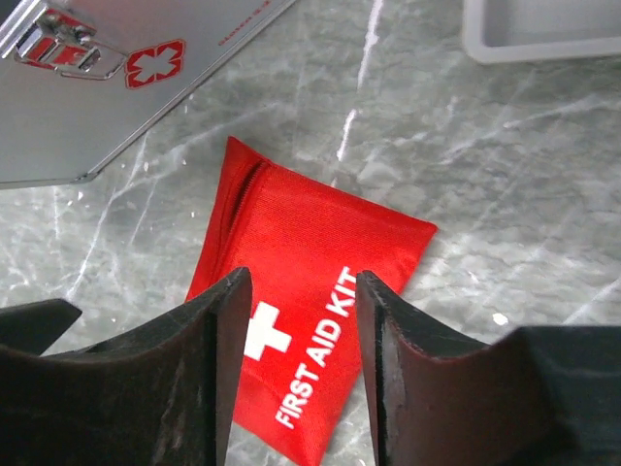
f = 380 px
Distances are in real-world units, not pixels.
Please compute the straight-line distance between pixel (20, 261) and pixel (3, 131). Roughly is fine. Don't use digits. eight inches
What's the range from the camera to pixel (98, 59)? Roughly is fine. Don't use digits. seven inches
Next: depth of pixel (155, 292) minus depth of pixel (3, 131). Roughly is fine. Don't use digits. four inches
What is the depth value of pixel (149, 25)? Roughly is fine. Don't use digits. seven inches
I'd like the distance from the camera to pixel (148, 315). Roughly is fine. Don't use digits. twelve inches
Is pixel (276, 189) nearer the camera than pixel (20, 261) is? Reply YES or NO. YES
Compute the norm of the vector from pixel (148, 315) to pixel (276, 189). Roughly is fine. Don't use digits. six inches
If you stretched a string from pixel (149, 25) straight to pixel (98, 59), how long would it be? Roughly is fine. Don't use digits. one inch
